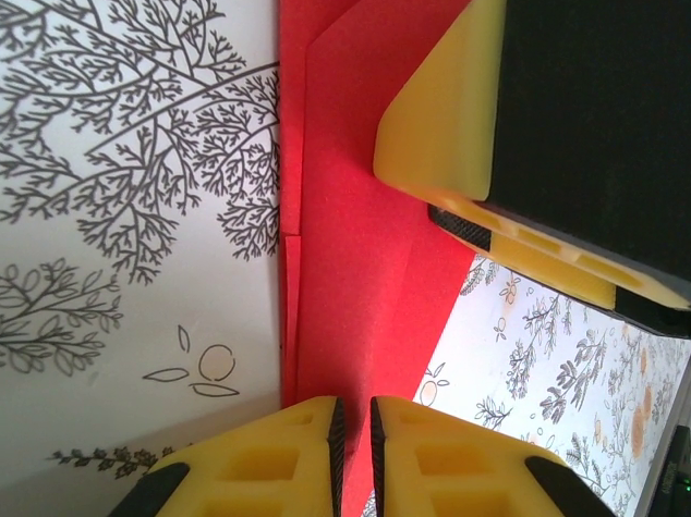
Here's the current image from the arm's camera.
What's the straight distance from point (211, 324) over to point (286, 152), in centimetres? 4.0 cm
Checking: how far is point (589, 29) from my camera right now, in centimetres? 5.9 cm
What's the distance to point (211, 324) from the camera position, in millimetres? 82 mm
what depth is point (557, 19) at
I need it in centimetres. 6.2 cm
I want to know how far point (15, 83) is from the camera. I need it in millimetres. 61 mm
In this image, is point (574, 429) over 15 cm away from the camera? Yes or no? Yes
